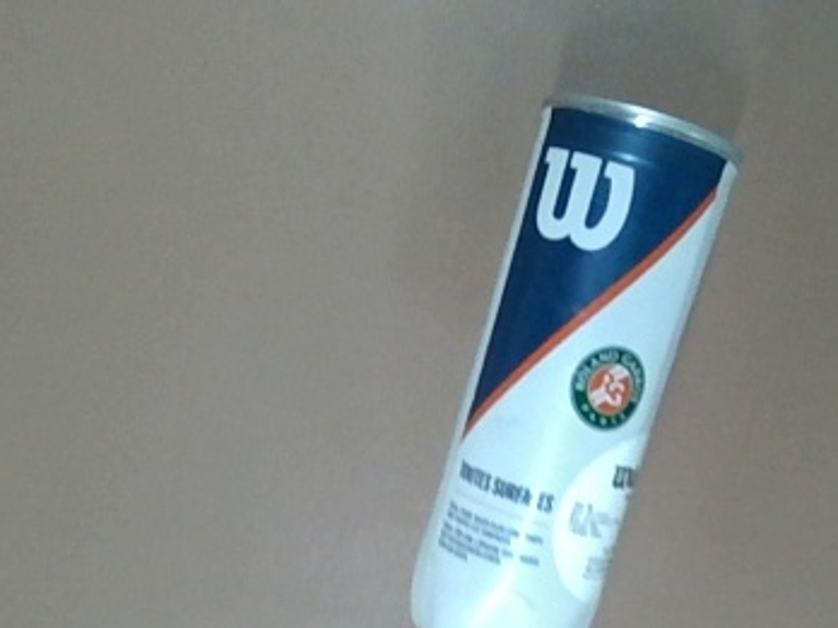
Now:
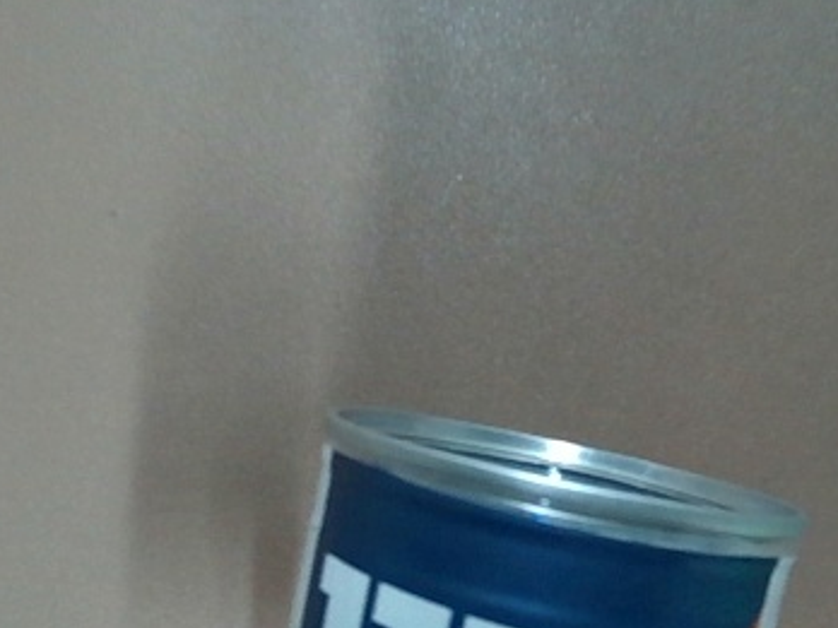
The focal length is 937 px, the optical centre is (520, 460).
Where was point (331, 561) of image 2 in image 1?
[550, 150]
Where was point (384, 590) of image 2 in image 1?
[575, 154]
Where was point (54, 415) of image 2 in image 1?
[391, 112]
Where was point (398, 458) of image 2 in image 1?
[584, 104]
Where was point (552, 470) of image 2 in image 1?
[643, 110]
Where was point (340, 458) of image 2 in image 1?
[555, 109]
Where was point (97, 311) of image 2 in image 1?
[417, 61]
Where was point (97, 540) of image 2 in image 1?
[406, 177]
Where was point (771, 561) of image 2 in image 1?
[724, 160]
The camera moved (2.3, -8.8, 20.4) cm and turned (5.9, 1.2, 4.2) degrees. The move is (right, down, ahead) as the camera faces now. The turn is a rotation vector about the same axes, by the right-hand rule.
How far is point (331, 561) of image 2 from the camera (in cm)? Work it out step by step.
Same point in image 1: (550, 150)
Lens distortion: small
Without the rotation = (550, 150) rotated by (-5.9, -1.2, -4.2) degrees = (511, 253)
Shift in y = 253 - 561 = -308 px
Pixels from centre = 253 - 460 = -207 px
Depth = (focal length * move down - pixels from centre * move ahead) / shift = (937 * (-8.8) - (-207) * 20.4) / (-308) = (-8245.6 - (-4222.8)) / (-308) = -4022.8 / (-308) = 13.1 cm
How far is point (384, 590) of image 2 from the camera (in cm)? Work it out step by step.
Same point in image 1: (575, 154)
Lens distortion: small
Without the rotation = (575, 154) rotated by (-5.9, -1.2, -4.2) degrees = (536, 255)
Shift in y = 255 - 590 = -335 px
Pixels from centre = 255 - 460 = -205 px
Depth = (focal length * move down - pixels from centre * move ahead) / shift = (937 * (-8.8) - (-205) * 20.4) / (-335) = (-8245.6 - (-4182)) / (-335) = -4063.6 / (-335) = 12.1 cm
